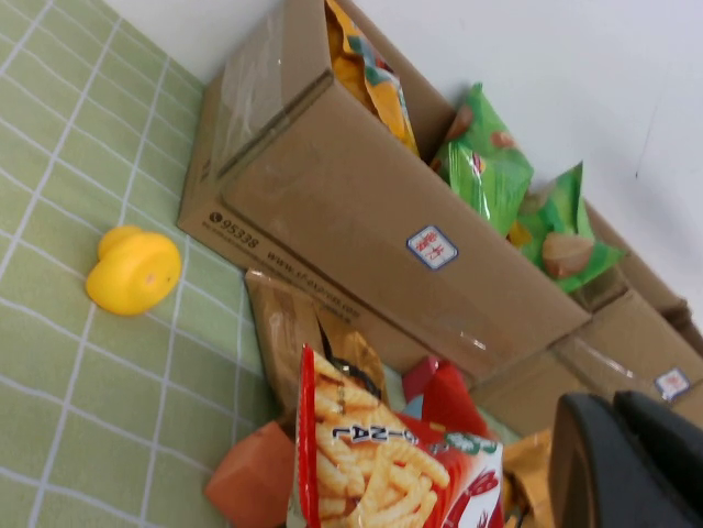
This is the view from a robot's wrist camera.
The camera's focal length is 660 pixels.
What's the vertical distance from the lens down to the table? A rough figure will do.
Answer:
24 cm
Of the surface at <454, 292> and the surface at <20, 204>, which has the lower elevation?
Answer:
the surface at <20, 204>
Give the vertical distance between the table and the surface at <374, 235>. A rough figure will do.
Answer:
9 cm
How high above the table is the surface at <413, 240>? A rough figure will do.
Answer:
10 cm
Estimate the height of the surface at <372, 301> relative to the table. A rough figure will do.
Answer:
4 cm
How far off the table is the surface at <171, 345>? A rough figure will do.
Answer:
0 cm
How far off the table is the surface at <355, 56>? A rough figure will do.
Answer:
14 cm
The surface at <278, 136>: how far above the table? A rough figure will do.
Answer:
10 cm
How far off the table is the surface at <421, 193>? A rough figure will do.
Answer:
13 cm
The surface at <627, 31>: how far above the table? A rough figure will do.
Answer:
30 cm
